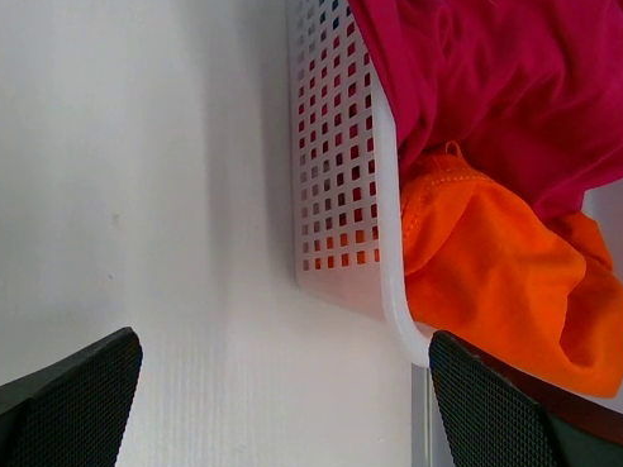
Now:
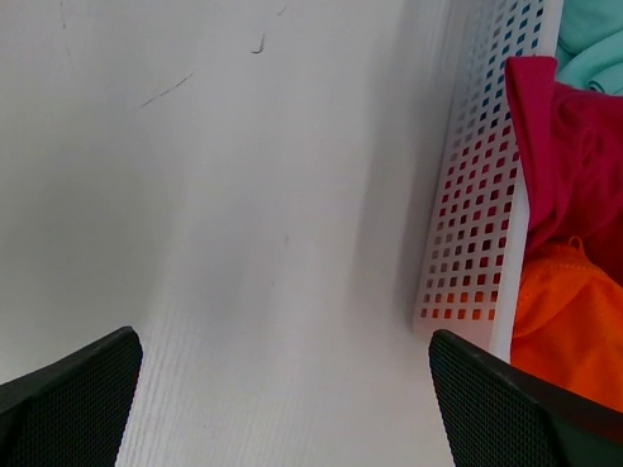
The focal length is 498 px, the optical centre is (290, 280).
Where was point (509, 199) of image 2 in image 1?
[369, 112]
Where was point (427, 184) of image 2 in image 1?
[279, 112]
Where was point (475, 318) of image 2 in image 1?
[360, 262]
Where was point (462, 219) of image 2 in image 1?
[324, 147]
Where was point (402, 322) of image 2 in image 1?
[285, 279]
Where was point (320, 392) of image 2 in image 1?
[208, 388]
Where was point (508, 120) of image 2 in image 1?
[350, 16]
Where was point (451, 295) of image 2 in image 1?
[330, 239]
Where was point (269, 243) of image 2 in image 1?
[92, 228]
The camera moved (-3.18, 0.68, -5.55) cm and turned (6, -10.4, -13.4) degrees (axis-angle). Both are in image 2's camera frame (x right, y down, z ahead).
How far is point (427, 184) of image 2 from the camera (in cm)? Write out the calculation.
Match in image 1: (279, 112)
Lens distortion: small
Without the rotation = (279, 112) rotated by (-6, 10.4, 13.4) degrees = (401, 178)
Disparity in x = 401 - 427 = -26 px
Pixels from centre = 401 - 290 = 111 px
Depth = (focal length · move right - pixels from centre · move ahead) / disparity = (498 · (-3.18) - 111 · (-5.55)) / (-26) = (-1583.64 - (-616.05)) / (-26) = -967.59 / (-26) = 37.2 cm
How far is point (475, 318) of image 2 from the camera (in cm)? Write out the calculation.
Match in image 1: (360, 262)
Lens distortion: small
Without the rotation = (360, 262) rotated by (-6, 10.4, 13.4) degrees = (452, 343)
Disparity in y = 343 - 318 = 25 px
Pixels from centre = 343 - 280 = 63 px
Depth = (focal length · move down - pixels from centre · move ahead) / disparity = (498 · 0.68 - 63 · (-5.55)) / 25 = (338.64 - (-349.65)) / 25 = 688.29 / 25 = 27.5 cm
